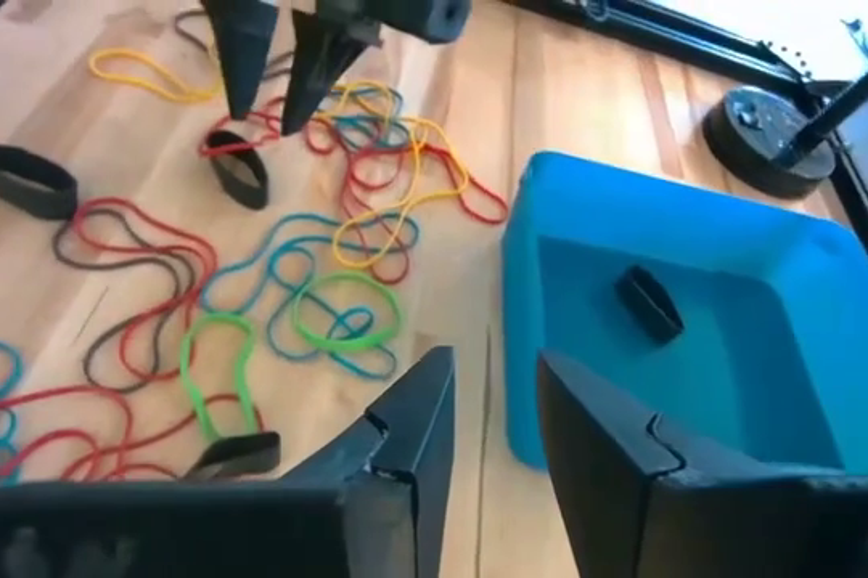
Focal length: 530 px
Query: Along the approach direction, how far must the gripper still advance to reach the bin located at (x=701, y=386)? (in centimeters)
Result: 20 centimeters from the fingertips.
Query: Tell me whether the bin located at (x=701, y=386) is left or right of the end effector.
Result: right
